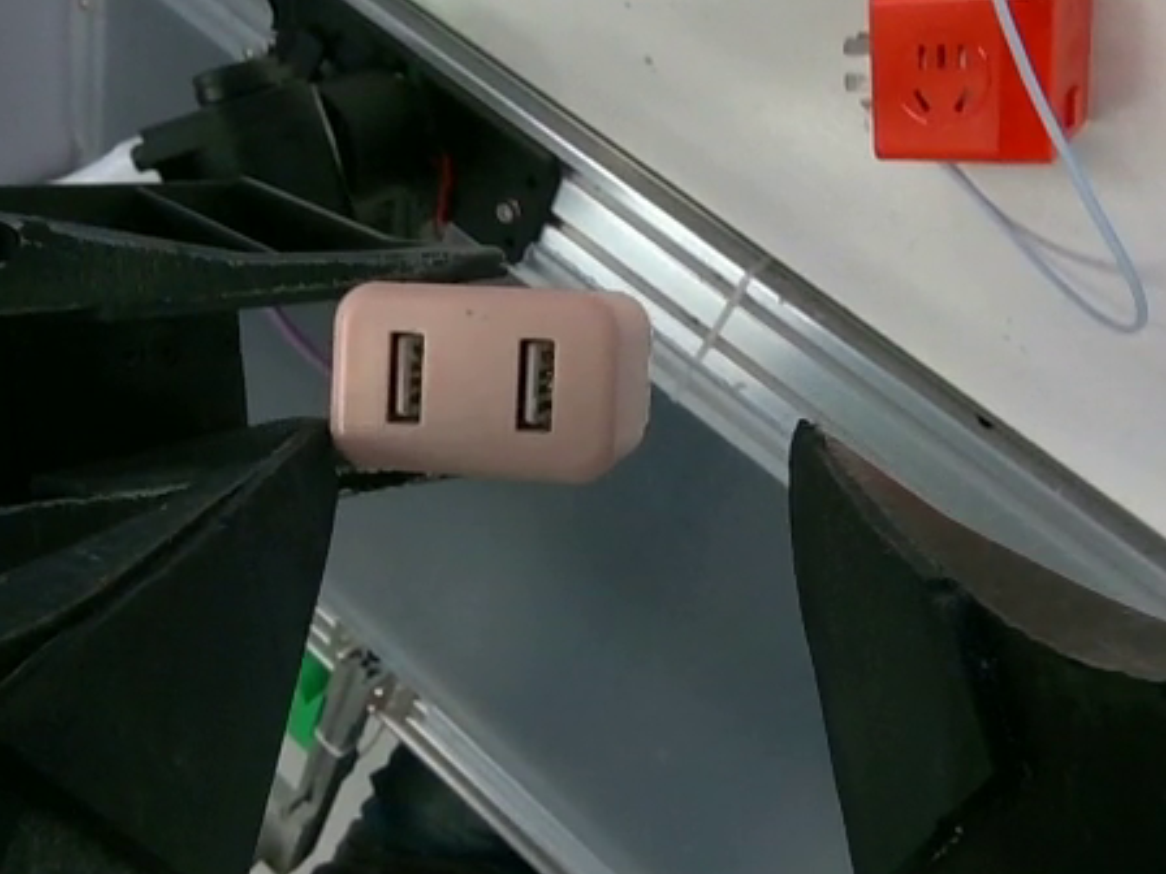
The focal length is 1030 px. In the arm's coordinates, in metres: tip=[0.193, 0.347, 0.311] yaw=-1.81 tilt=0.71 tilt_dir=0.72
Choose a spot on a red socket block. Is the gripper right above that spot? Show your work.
Red socket block: at (951, 102)
Where the gripper would land: (557, 446)
Offset right in the picture ≈ -0.019 m (measured in the arm's xy plane; from this camera angle, the point appears right of the landing spot)
Offset up in the picture ≈ -0.009 m (measured in the arm's xy plane; from this camera angle, the point appears above the landing spot)
Picture right, in the arm's axes = (cos(yaw), sin(yaw)) = (cos(-1.81), sin(-1.81)) = (-0.237, -0.972)
Picture up, in the arm's axes = (-sin(yaw), cos(yaw)) = (0.972, -0.237)
Move = offset right × picture right + offset up × picture up = -0.019 × (-0.237, -0.972) + (-0.009) × (0.972, -0.237) = (-0.004, 0.021) m
New position = tip + move = (0.193, 0.347) + (-0.004, 0.021) = (0.189, 0.368) m
Length of the move = √((-0.004)² + 0.021²) = 0.021 m
Lined up (within 0.02 m)? 0.021 ≥ 0.02, so no
